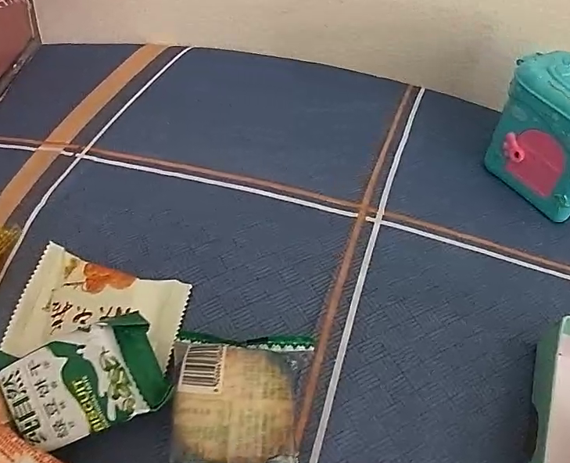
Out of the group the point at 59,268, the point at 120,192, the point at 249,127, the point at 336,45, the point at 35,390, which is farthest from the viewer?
the point at 336,45

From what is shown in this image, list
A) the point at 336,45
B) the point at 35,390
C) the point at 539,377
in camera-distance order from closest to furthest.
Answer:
1. the point at 35,390
2. the point at 539,377
3. the point at 336,45

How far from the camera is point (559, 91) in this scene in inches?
9.26

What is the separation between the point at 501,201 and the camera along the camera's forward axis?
28.7 cm

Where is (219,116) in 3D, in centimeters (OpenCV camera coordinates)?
(-4.7, -8.2, 33.2)

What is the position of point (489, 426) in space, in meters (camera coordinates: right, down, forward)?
(0.093, 0.087, 0.192)

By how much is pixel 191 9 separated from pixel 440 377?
0.351 m

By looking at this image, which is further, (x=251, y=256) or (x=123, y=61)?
(x=123, y=61)

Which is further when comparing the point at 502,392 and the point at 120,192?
the point at 120,192

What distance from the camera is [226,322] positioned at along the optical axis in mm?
227

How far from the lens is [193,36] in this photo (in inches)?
15.70

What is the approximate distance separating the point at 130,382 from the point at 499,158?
0.834 feet

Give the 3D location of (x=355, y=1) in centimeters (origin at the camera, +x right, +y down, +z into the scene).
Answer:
(4.6, -18.1, 34.0)

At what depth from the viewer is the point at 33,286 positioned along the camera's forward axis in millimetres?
227

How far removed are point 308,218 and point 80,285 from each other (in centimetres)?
12.6

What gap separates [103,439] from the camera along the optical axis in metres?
0.190

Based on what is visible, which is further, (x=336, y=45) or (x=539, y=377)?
(x=336, y=45)

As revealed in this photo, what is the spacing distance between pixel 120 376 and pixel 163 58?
305 millimetres

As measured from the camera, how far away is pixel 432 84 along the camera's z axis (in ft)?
1.201

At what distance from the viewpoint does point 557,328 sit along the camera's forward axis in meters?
0.196

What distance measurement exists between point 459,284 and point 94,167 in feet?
0.779

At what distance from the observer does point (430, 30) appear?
0.336 m

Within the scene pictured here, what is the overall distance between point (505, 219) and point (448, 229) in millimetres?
43
